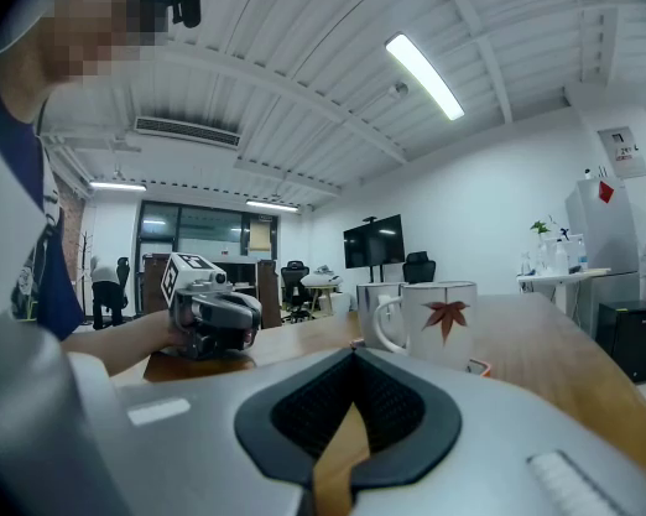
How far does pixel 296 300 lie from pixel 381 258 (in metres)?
1.69

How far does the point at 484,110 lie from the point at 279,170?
140.98 inches

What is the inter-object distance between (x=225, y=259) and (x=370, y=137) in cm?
242.6

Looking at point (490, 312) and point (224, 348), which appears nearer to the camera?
point (224, 348)

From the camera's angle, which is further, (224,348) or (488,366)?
(224,348)

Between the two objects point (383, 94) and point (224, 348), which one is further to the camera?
point (383, 94)

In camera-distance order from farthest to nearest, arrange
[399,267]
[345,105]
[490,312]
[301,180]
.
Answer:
[301,180] > [399,267] > [345,105] > [490,312]

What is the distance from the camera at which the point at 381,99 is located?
1847mm

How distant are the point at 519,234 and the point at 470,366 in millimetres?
2486

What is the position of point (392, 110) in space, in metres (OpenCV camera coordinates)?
(0.855, -1.978, 1.984)

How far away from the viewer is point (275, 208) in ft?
14.91

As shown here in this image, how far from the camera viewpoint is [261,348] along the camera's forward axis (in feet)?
1.14

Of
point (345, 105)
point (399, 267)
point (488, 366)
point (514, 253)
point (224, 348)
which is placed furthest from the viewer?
point (399, 267)

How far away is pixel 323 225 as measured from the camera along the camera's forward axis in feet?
15.33

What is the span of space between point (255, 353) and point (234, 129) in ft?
10.21

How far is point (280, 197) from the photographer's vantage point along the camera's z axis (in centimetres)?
460.6

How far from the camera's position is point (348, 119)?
2072 mm

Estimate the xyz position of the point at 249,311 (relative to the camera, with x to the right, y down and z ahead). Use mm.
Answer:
(-92, 65, 225)

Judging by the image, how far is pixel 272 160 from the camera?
323.6 centimetres

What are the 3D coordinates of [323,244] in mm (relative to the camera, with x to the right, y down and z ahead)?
(10, -337, 4618)

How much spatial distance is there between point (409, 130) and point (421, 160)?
54.5cm

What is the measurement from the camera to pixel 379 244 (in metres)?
2.82

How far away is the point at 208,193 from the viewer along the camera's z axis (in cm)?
413.1
